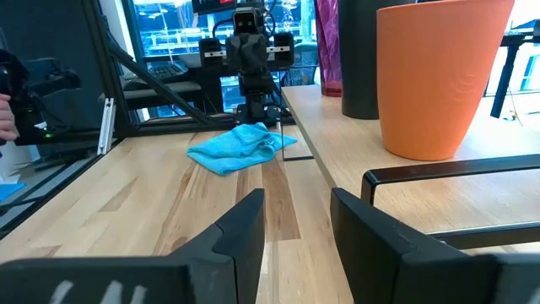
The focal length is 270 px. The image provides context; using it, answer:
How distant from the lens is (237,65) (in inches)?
21.74

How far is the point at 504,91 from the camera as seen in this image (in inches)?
113.43

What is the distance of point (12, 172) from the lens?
8.497 ft

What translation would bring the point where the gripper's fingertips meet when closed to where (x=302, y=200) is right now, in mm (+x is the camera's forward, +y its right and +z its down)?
(318, 32, 56)

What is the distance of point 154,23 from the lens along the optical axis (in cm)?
321.0

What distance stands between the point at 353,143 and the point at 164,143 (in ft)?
1.88

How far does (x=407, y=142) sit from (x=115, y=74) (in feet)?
2.37

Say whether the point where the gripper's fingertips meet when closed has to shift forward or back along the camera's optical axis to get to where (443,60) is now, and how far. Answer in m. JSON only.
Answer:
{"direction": "forward", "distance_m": 0.054}

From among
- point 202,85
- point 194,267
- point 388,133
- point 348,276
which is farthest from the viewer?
point 202,85

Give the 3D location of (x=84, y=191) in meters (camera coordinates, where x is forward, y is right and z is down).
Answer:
(0.492, -0.346, 0.070)

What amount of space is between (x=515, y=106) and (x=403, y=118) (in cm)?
416.5

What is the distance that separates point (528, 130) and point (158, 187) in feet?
1.69

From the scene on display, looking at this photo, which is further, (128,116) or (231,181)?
(128,116)

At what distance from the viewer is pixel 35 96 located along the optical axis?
0.71m

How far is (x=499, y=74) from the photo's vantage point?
285.6 cm

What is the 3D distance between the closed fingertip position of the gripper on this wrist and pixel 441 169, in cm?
6.5

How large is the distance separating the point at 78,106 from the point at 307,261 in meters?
0.88

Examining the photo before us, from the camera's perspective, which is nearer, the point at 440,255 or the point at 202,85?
the point at 440,255

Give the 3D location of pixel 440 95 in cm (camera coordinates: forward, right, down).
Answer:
(17.4, 10.5, -3.7)

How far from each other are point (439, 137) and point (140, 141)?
0.70m

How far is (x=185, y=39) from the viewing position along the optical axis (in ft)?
10.86

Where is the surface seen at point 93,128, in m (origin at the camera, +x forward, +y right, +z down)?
(0.800, -0.537, -0.070)

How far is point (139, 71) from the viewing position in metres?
0.70

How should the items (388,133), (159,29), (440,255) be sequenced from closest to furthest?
1. (440,255)
2. (388,133)
3. (159,29)

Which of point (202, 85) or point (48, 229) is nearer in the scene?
point (48, 229)

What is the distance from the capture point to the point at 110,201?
1.491 ft

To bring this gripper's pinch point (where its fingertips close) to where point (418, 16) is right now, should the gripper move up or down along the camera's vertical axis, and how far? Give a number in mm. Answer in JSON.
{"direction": "up", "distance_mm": 98}
